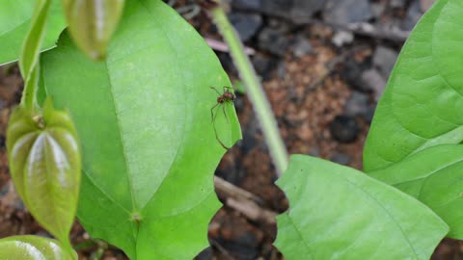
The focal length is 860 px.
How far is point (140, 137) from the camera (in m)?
0.243
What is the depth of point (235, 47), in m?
0.301
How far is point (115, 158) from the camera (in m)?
0.243
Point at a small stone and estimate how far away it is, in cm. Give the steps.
Position in the image: (246, 24)
Endpoints: (230, 17), (258, 29)
Size in pixels = √((258 - 230)² + (29 - 17)²) = 30 px
True size ≈ 1.3 cm
Depth = focal length × true size / size in pixels = 860 × 1.3 / 30 = 37.3 cm
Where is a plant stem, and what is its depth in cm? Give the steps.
Position in the image: (253, 90)
Endpoints: (218, 5), (285, 169)
Size in pixels = √((285 - 218)² + (169 - 5)²) = 177 px
True size ≈ 6.2 cm
Depth = focal length × true size / size in pixels = 860 × 6.2 / 177 = 30.1 cm
